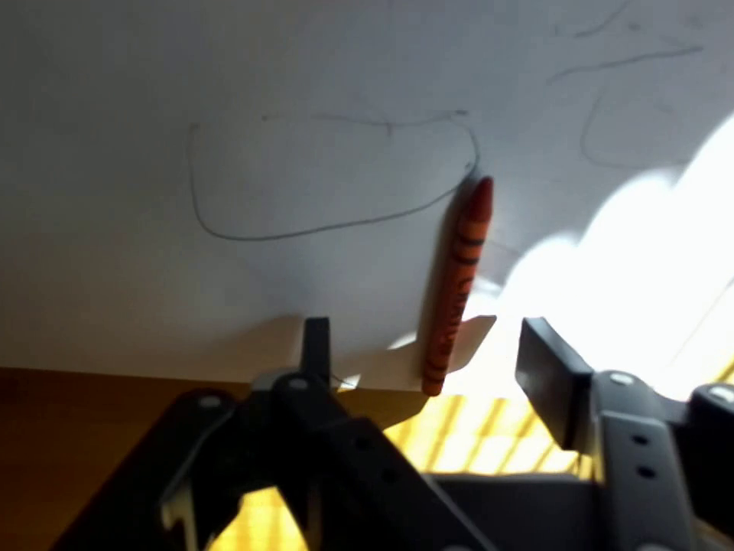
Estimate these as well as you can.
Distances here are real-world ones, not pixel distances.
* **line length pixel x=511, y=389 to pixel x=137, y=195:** 141 millimeters
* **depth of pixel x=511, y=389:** 203 millimeters
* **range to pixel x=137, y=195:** 136 millimeters
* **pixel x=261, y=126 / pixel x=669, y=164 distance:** 100 millimeters
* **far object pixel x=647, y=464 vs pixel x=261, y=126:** pixel x=261, y=126
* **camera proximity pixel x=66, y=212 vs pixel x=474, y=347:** pixel x=66, y=212
